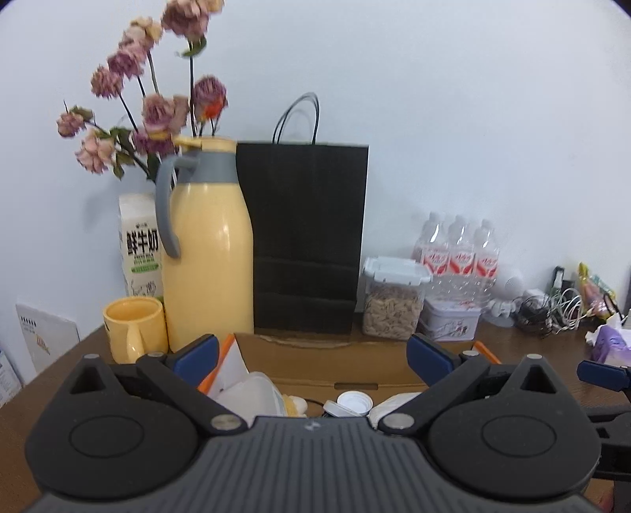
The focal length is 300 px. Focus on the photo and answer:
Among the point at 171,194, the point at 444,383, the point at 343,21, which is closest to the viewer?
the point at 444,383

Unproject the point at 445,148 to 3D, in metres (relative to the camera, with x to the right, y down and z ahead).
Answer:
(0.279, -0.243, 0.546)

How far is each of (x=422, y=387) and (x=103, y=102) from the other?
930 millimetres

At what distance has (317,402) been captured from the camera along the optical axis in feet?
1.084

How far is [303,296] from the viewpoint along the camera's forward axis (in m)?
0.512

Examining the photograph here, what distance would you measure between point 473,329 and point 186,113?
62.9cm

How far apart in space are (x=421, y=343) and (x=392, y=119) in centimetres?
54.3

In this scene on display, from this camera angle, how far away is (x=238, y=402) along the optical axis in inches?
7.83

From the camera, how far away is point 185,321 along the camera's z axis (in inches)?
14.69

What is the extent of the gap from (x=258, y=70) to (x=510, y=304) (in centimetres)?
76.7

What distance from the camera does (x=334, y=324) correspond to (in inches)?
20.36

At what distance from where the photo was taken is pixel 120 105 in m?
0.538

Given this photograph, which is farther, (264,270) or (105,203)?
(105,203)

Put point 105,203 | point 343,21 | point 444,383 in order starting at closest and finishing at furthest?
point 444,383, point 343,21, point 105,203

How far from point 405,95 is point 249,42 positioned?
0.358 m

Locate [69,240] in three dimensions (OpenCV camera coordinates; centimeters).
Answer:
(-69.6, -6.6, 62.5)

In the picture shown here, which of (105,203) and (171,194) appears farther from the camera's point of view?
(105,203)

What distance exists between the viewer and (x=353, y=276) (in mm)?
496

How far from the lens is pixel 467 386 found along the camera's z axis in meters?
0.072

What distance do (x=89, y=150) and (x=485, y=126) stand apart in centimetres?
76.9

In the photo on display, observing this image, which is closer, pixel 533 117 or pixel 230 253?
pixel 230 253

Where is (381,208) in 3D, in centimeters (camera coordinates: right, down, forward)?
(13.9, -11.1, 58.4)

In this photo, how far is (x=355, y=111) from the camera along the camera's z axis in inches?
21.20
